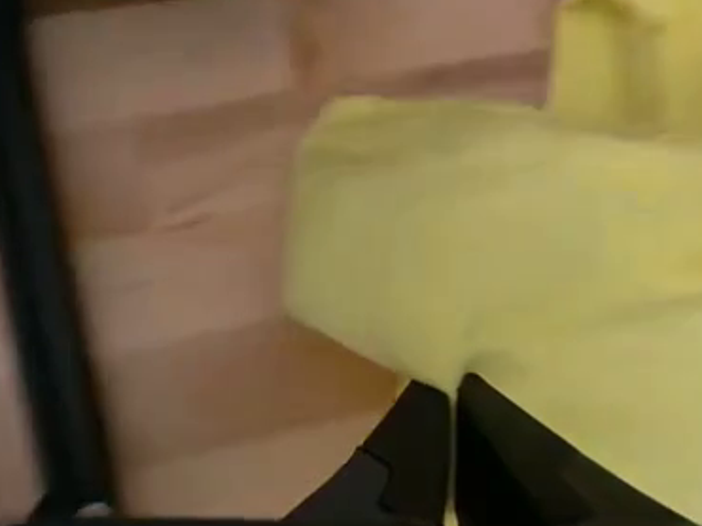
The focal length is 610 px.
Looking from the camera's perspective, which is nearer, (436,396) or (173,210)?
(436,396)

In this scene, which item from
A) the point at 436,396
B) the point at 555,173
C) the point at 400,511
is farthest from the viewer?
the point at 555,173

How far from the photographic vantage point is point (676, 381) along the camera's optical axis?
0.225m

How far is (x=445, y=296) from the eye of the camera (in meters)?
0.203

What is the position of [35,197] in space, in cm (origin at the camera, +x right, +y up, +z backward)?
(-11.5, 2.3, -22.7)

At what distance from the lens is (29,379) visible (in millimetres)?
215

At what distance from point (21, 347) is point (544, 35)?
0.240 m

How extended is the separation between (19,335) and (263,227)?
0.095 metres

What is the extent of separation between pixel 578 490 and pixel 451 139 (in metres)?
0.160

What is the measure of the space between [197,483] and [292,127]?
143 millimetres

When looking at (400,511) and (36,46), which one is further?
(36,46)

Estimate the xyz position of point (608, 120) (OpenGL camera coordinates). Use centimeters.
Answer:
(10.7, 5.9, -25.5)

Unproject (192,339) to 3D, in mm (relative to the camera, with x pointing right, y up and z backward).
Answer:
(-61, -30, -236)

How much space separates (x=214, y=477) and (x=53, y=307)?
0.086 meters

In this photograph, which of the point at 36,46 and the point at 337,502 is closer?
the point at 337,502

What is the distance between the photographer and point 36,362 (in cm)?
21.6

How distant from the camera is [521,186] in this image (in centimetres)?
20.7

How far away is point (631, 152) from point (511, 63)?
0.232 ft

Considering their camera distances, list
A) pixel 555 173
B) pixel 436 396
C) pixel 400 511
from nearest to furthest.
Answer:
pixel 400 511 < pixel 436 396 < pixel 555 173

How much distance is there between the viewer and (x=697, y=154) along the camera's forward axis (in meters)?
0.224

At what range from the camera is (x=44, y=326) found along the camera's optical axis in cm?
21.8

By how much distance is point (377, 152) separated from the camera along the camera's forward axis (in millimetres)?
211

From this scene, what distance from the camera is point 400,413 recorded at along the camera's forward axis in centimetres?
8.4
